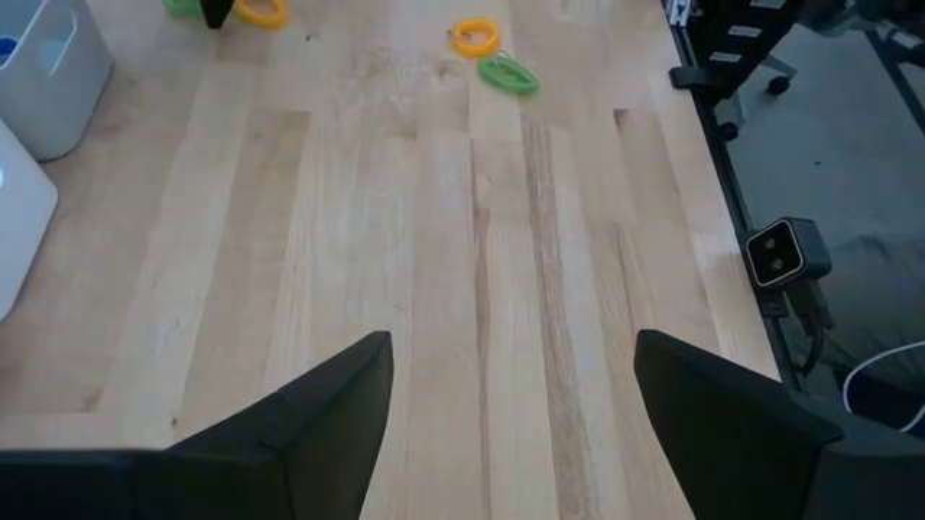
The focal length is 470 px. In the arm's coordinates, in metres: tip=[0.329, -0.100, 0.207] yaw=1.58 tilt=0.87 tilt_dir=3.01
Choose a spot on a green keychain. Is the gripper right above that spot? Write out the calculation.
Green keychain: pixel (502, 72)
Spot straight below the gripper: (426, 457)
Offset right in the picture ≈ 0.055 m
Offset up in the picture ≈ 0.341 m
Picture right, in the arm's axes = (cos(yaw), sin(yaw)) = (cos(1.58), sin(1.58)) = (-0.009, 1.000)
Picture up, in the arm's axes = (-sin(yaw), cos(yaw)) = (-1.000, -0.009)
Move = offset right × picture right + offset up × picture up = 0.055 × (-0.009, 1.000) + 0.341 × (-1.000, -0.009) = (-0.341, 0.052) m
Goal = tip + move = (0.329, -0.100) + (-0.341, 0.052) = (-0.012, -0.048) m
Distance to move = √((-0.341)² + 0.052²) = 0.345 m
Lined up (within 0.02 m)? 0.345 ≥ 0.02, so no
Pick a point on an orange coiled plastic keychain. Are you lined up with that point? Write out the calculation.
Orange coiled plastic keychain: pixel (470, 26)
Spot straight below the gripper: (426, 457)
Offset right in the picture ≈ 0.024 m
Offset up in the picture ≈ 0.402 m
Picture right, in the arm's axes = (cos(yaw), sin(yaw)) = (cos(1.58), sin(1.58)) = (-0.009, 1.000)
Picture up, in the arm's axes = (-sin(yaw), cos(yaw)) = (-1.000, -0.009)
Move = offset right × picture right + offset up × picture up = 0.024 × (-0.009, 1.000) + 0.402 × (-1.000, -0.009) = (-0.402, 0.020) m
Goal = tip + move = (0.329, -0.100) + (-0.402, 0.020) = (-0.073, -0.080) m
Distance to move = √((-0.402)² + 0.020²) = 0.402 m
Lined up (within 0.02 m)? 0.402 ≥ 0.02, so no
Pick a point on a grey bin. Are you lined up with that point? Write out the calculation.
Grey bin: pixel (55, 67)
Spot straight below the gripper: (426, 457)
Offset right in the picture ≈ -0.273 m
Offset up in the picture ≈ 0.239 m
Picture right, in the arm's axes = (cos(yaw), sin(yaw)) = (cos(1.58), sin(1.58)) = (-0.009, 1.000)
Picture up, in the arm's axes = (-sin(yaw), cos(yaw)) = (-1.000, -0.009)
Move = offset right × picture right + offset up × picture up = -0.273 × (-0.009, 1.000) + 0.239 × (-1.000, -0.009) = (-0.237, -0.275) m
Goal = tip + move = (0.329, -0.100) + (-0.237, -0.275) = (0.092, -0.375) m
Distance to move = √((-0.237)² + (-0.275)²) = 0.363 m
Lined up (within 0.02 m)? 0.363 ≥ 0.02, so no
